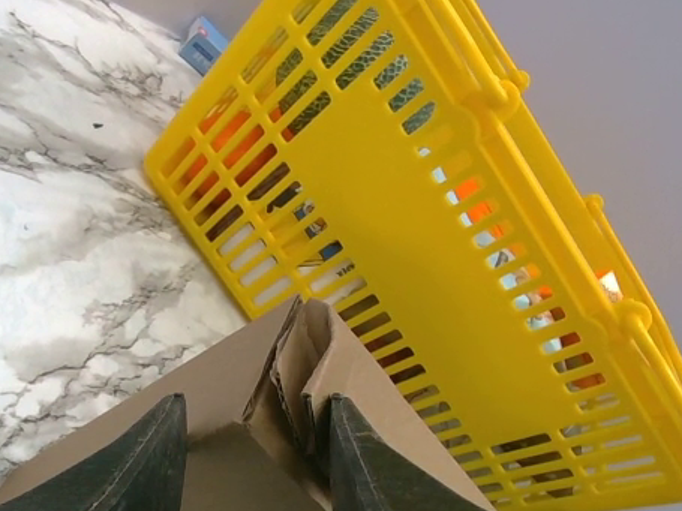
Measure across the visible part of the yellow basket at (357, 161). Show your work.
Actual size ≈ 39.4 cm
Edges: (257, 11), (602, 510)
Apparent size = √((602 - 257)² + (510 - 11)²) = 607 px
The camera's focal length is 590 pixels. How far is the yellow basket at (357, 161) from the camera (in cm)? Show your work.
Distance = focal length · actual size / apparent size = 590 · 39.4 / 607 = 38.3 cm
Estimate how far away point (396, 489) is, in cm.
8.8
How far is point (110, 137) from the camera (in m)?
0.45
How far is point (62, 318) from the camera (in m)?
0.34
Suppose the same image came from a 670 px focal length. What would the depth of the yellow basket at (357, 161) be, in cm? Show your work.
Distance = focal length · actual size / apparent size = 670 · 39.4 / 607 = 43.5 cm
